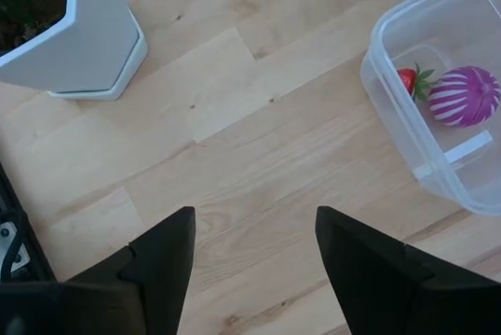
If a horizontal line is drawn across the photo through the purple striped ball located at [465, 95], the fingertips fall below it.
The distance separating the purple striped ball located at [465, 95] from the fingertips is 26.0 cm.
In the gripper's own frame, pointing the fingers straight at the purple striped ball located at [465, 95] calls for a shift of 19.4 cm right and 2.7 cm up.
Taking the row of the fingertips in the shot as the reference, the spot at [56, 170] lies above it.
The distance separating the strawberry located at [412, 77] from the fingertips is 25.8 cm.
